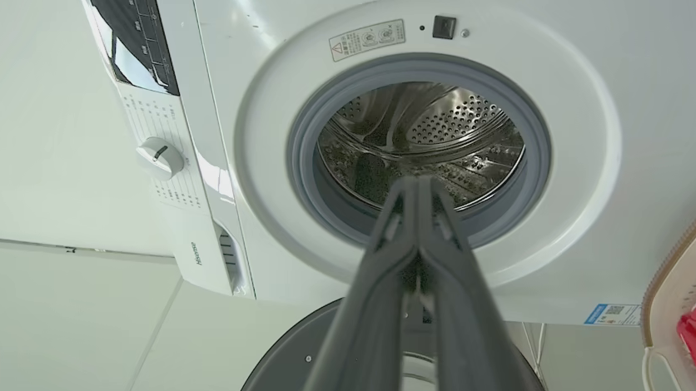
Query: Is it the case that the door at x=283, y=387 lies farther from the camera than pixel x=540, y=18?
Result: Yes
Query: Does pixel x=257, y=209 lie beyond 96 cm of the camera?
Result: No
